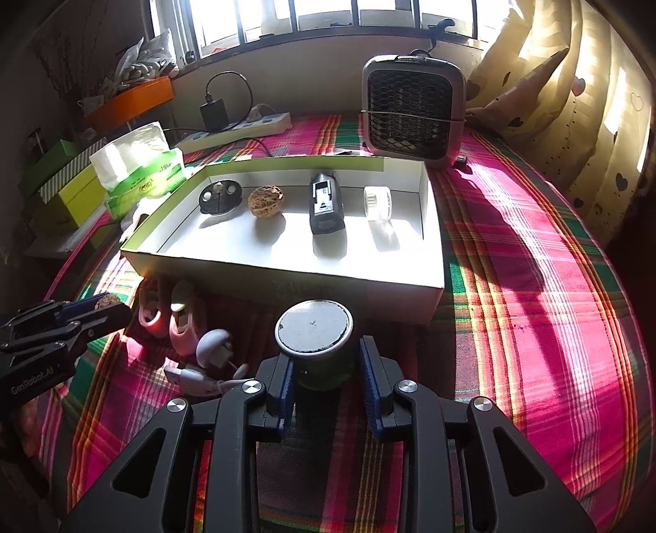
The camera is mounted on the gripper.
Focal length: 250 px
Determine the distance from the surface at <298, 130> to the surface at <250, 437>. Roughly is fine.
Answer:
Approx. 47cm.
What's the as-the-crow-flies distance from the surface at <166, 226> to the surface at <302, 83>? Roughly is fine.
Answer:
Approx. 48cm.
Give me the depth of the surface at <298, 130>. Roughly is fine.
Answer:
Approx. 41cm.
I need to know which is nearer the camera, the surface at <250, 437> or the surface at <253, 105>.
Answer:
The surface at <250, 437>.
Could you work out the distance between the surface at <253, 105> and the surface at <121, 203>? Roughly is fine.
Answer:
Approx. 42cm.
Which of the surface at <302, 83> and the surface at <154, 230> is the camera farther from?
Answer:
The surface at <302, 83>.
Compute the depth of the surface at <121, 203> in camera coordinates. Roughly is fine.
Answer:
Approx. 26cm.
